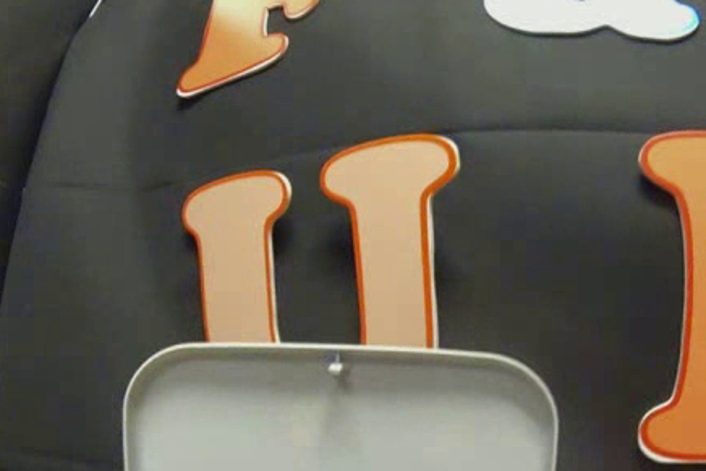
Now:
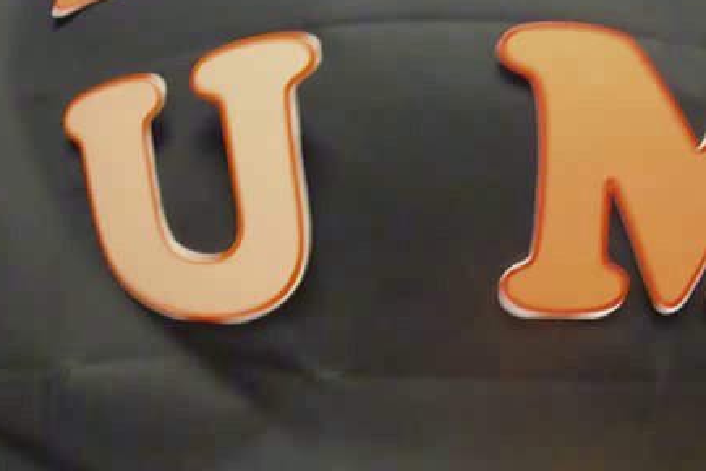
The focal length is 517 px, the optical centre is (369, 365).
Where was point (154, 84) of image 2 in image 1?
[280, 183]
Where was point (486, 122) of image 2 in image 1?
[623, 238]
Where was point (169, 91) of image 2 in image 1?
[295, 191]
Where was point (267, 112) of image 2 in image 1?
[401, 224]
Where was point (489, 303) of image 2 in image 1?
[626, 447]
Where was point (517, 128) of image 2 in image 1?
[658, 248]
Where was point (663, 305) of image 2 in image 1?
out of view
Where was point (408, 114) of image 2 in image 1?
[548, 231]
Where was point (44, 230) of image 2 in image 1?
[150, 324]
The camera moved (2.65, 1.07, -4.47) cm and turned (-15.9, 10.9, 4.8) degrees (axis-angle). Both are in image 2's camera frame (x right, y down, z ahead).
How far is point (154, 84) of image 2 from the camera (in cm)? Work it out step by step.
In image 1: (280, 183)
Lens distortion: too large to triangulate
Depth by eye ≈ 46.6 cm
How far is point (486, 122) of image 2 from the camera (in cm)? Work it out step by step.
In image 1: (623, 238)
Lens distortion: too large to triangulate
Depth by eye ≈ 43.6 cm
